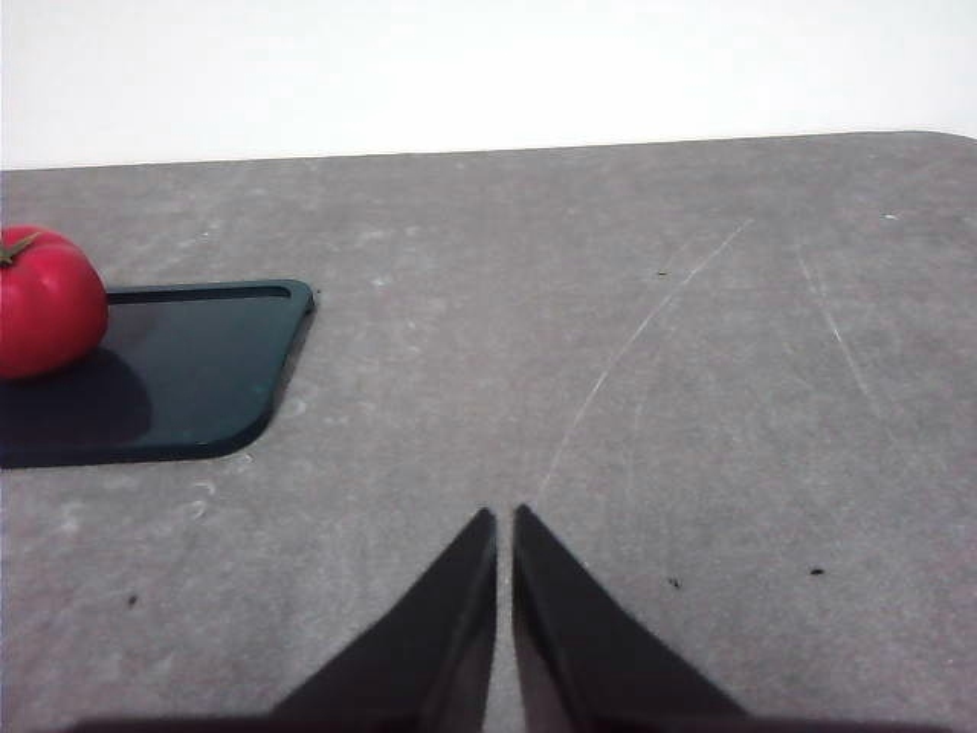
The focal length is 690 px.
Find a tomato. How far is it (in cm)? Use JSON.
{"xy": [52, 290], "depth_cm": 33.5}
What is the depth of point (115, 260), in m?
0.49
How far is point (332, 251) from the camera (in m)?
0.49
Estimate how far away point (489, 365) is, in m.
0.37
